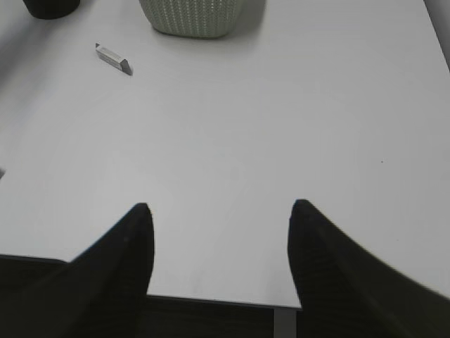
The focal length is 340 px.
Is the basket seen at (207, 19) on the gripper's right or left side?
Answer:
left
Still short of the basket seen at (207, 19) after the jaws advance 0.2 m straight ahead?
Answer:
yes
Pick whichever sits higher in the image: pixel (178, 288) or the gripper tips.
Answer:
the gripper tips
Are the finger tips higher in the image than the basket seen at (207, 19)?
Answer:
no
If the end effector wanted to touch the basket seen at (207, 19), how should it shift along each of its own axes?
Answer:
left 0.013 m; up 0.049 m; forward 0.379 m
